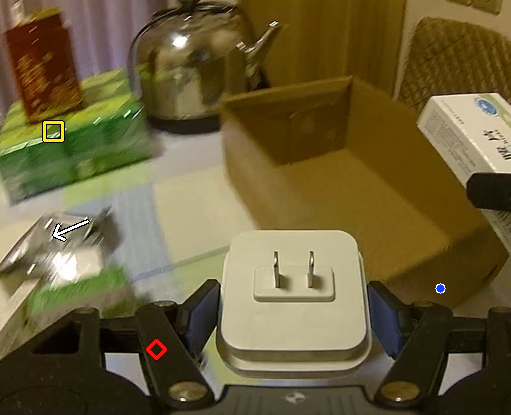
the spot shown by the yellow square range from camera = 48.9 cm
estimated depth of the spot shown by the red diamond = 7.8 cm
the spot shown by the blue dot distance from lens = 27.5 cm
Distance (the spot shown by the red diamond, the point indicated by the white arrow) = 39.3 cm
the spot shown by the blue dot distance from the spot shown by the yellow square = 55.0 cm
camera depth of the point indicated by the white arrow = 39.9 cm
